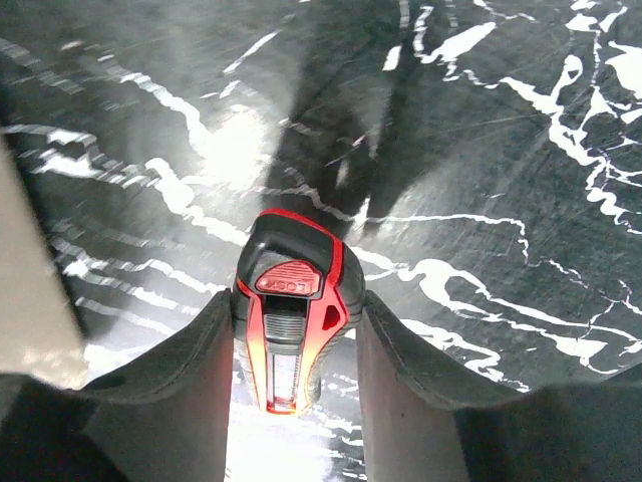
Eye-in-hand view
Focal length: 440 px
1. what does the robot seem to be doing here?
it seems to be picking up or putting down a small black and red handheld tool.
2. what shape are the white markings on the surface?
irregular, branching veins
3. What's the depth to the spot near (x=290, y=311)?
5 inches.
4. how far the spot near (x=290, y=311) from the point at (x=305, y=56)
3 inches.
5. Work out whether the point at (x=305, y=56) or the point at (x=246, y=342) is the more distant one.
The point at (x=246, y=342).
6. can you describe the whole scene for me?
a gripper with two dark fingers is around a black and red tool, over a shiny dark surface with white marble-like veins. there's a plain beige object at the left edge, and bright light reflects off the surface.
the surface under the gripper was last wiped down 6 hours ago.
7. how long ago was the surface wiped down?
it was last wiped down 6 hours ago.
